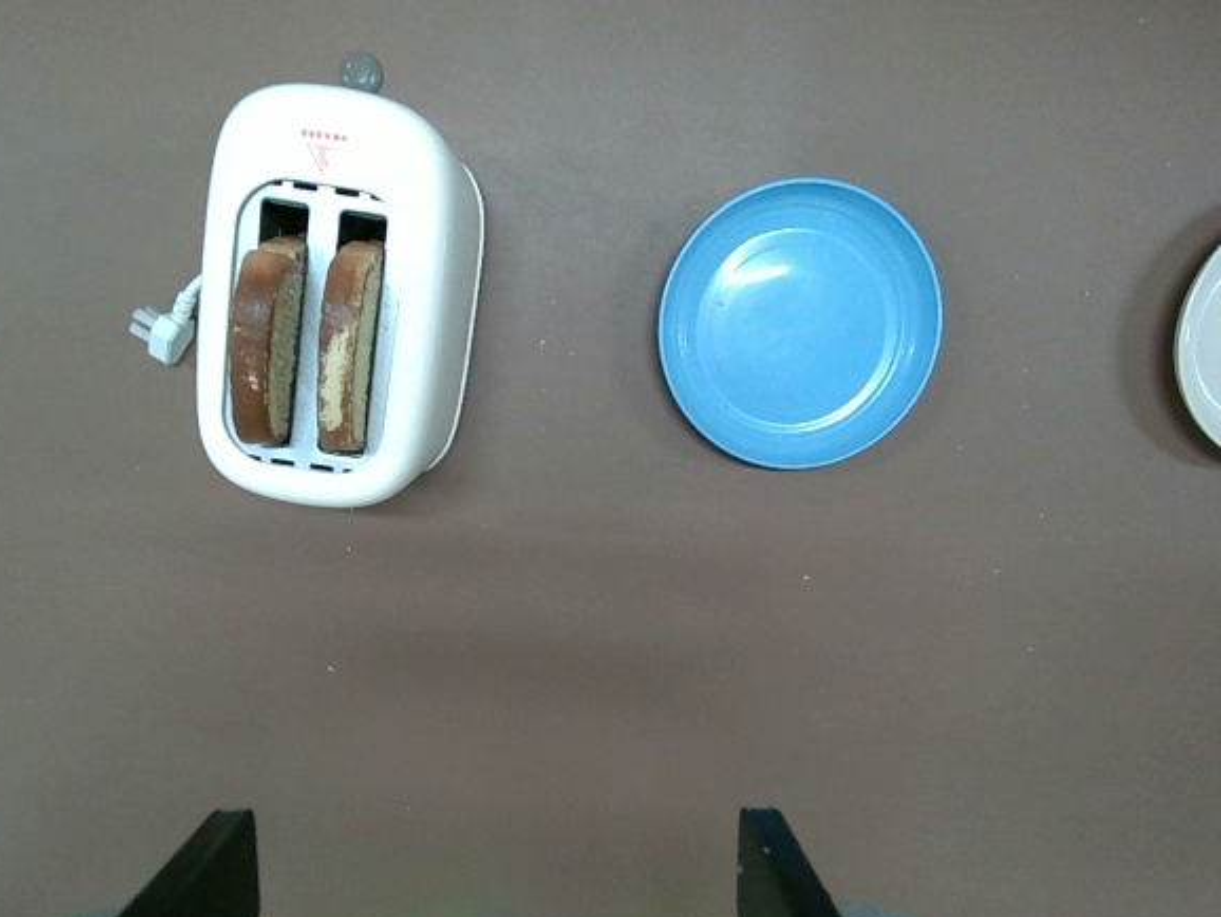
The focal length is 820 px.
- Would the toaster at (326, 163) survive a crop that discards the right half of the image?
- yes
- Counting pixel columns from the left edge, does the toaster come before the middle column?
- yes
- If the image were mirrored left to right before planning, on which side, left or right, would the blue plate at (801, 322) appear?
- left
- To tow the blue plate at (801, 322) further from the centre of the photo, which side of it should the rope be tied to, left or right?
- right
